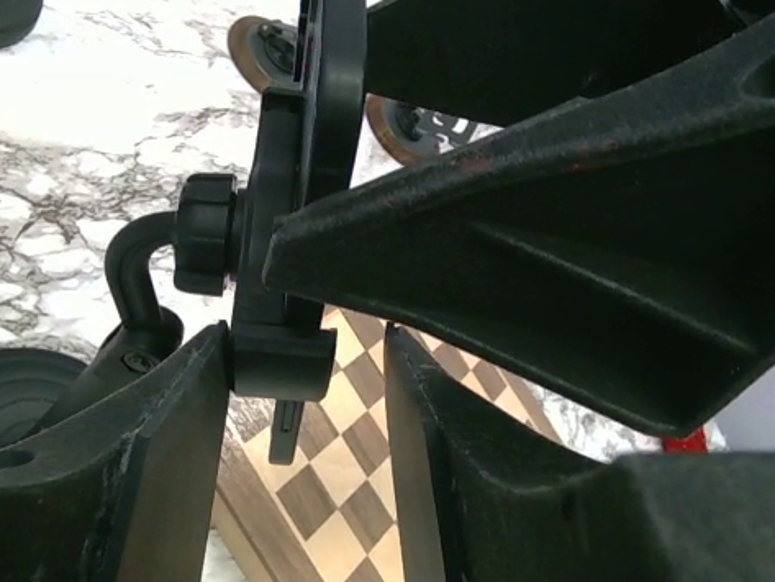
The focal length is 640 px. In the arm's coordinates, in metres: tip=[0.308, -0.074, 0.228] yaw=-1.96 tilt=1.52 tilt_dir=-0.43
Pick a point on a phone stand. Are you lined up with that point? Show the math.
Phone stand: pixel (284, 363)
Going straight down, the gripper lands at: (306, 342)
Gap right in the image ~ -0.008 m
Gap up in the image ~ -0.010 m
Image right, in the arm's axes = (cos(yaw), sin(yaw)) = (cos(-1.96), sin(-1.96)) = (-0.379, -0.925)
Image up, in the arm's axes = (-sin(yaw), cos(yaw)) = (0.925, -0.379)
Move = gap right * image right + gap up * image up = -0.008 * (-0.379, -0.925) + (-0.010) * (0.925, -0.379) = (-0.006, 0.011) m
New position = tip + move = (0.308, -0.074) + (-0.006, 0.011) = (0.302, -0.063) m
Distance to move = sqrt((-0.006)**2 + 0.011**2) = 0.013 m
Lined up (within 0.02 m)? 0.013 < 0.02, so yes
